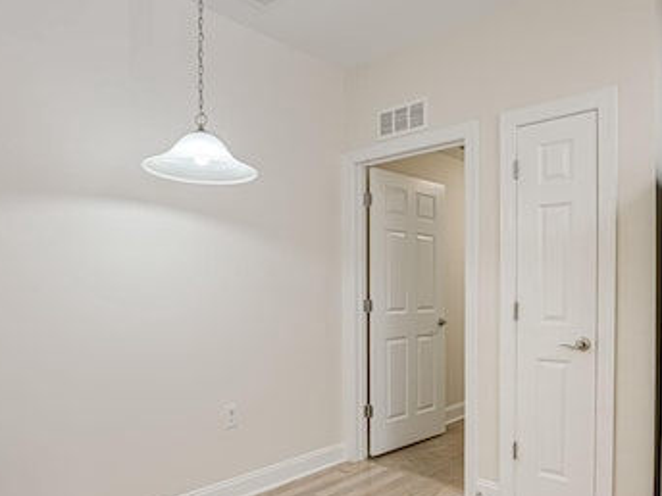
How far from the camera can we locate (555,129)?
259cm

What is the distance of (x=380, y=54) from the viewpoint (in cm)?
347

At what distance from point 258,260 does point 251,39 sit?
128cm

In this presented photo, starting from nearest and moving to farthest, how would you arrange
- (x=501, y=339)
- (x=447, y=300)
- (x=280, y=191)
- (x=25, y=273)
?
(x=25, y=273) < (x=501, y=339) < (x=280, y=191) < (x=447, y=300)

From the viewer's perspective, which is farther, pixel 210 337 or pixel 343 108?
pixel 343 108

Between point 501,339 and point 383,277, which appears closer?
point 501,339

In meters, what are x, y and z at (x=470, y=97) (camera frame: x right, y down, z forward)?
(0.80, -0.84, 2.96)

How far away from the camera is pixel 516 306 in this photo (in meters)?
2.67

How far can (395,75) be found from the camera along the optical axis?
338 centimetres

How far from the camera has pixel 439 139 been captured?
3090 millimetres

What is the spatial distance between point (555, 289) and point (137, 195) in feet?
6.97

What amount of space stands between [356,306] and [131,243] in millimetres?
1550

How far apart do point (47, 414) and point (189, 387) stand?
668 millimetres

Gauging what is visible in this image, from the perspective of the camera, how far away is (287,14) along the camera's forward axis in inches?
119

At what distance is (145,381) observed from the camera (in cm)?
259

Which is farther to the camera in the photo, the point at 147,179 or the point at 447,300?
the point at 447,300

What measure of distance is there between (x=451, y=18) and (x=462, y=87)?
374 millimetres

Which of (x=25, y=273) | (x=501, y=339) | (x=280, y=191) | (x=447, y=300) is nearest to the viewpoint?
(x=25, y=273)

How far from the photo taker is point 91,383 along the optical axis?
2.43 metres

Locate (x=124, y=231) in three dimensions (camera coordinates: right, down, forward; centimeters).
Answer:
(-98, -6, 258)

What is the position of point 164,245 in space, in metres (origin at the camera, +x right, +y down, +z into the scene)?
(-0.83, 0.00, 2.71)

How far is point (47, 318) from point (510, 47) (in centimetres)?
264

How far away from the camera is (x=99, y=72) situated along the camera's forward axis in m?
2.58
